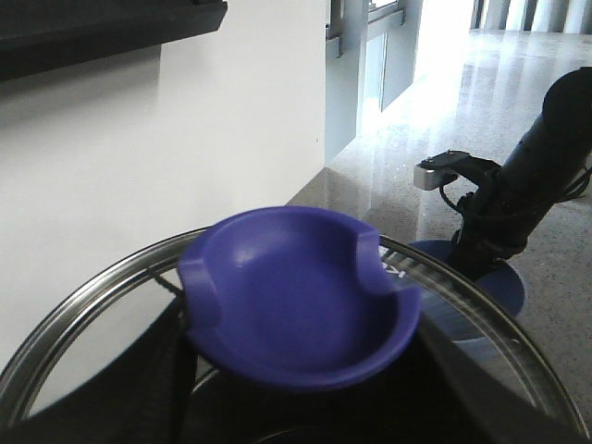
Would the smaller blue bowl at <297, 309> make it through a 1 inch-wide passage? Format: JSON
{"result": false}
